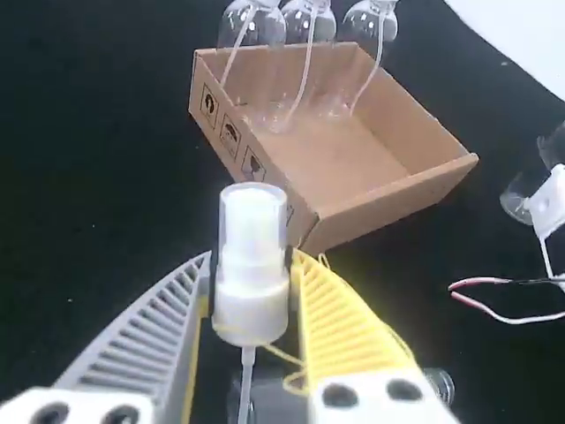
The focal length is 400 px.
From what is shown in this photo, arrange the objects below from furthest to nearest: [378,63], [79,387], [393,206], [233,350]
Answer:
[378,63] → [393,206] → [233,350] → [79,387]

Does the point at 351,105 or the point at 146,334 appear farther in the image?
the point at 351,105

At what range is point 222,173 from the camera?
298 mm

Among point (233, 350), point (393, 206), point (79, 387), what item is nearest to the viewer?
point (79, 387)

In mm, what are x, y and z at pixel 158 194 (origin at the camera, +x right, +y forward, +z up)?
(-77, 273, 9)

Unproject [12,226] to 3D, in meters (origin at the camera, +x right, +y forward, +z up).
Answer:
(-0.149, 0.231, -0.011)

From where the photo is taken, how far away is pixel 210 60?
0.923 ft

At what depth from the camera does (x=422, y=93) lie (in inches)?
18.18

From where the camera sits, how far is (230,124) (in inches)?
10.63

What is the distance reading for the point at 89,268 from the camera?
22.7cm

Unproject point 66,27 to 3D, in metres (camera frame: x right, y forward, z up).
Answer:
(-0.187, 0.367, 0.164)

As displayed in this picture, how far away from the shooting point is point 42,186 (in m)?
0.253

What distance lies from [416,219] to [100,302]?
236 mm

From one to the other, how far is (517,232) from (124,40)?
15.65 inches

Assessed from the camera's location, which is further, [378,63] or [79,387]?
[378,63]

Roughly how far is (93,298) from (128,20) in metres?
0.301

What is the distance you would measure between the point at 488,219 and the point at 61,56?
15.49 inches

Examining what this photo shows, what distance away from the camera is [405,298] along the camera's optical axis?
0.885ft

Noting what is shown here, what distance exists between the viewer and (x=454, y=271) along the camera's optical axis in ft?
0.986

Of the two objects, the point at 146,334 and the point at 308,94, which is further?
the point at 308,94

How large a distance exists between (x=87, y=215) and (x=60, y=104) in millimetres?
109

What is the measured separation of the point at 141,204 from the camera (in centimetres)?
26.5

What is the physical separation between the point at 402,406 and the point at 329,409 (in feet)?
0.042
